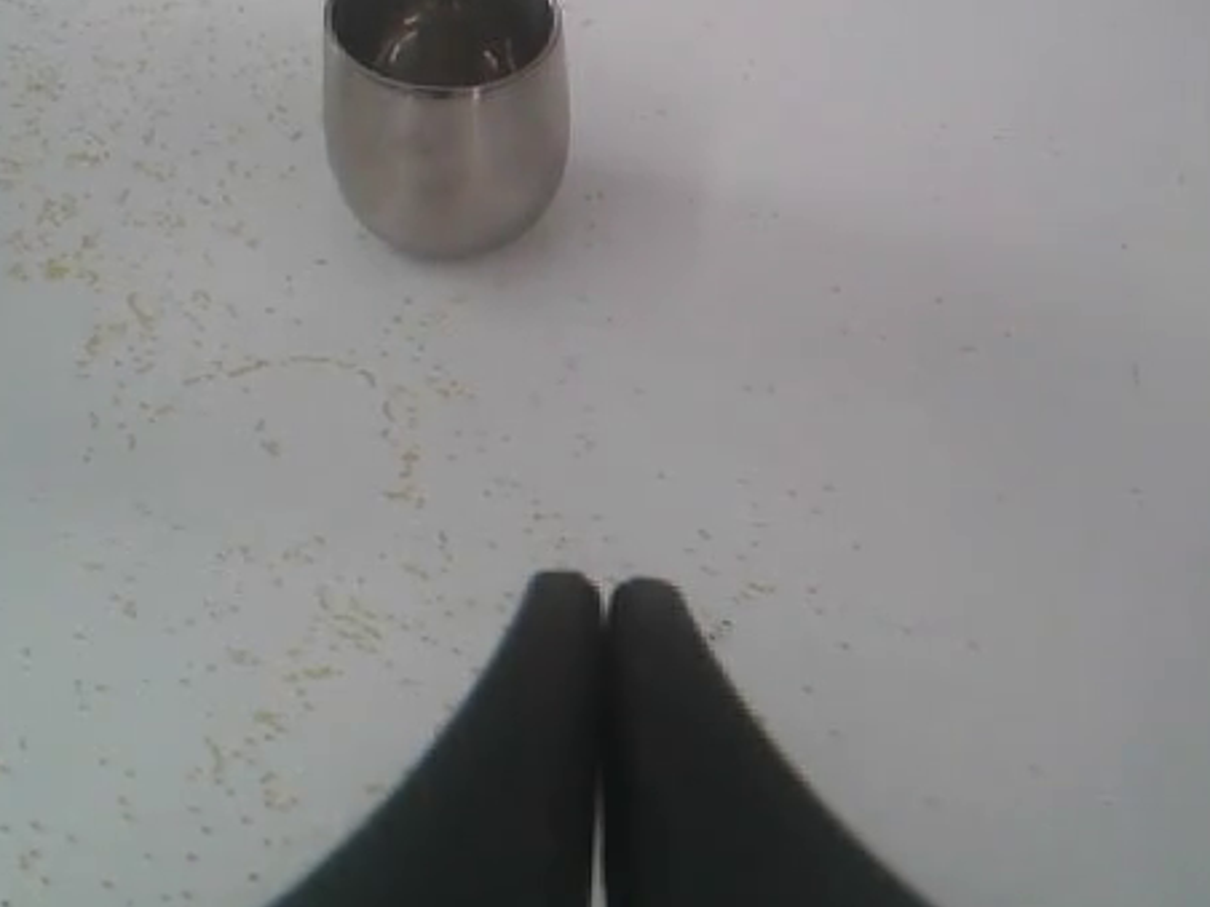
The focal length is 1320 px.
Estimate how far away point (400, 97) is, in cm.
35.4
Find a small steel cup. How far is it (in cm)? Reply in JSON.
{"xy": [443, 52], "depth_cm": 40.6}
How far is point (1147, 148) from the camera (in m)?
0.466
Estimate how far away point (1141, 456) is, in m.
0.381
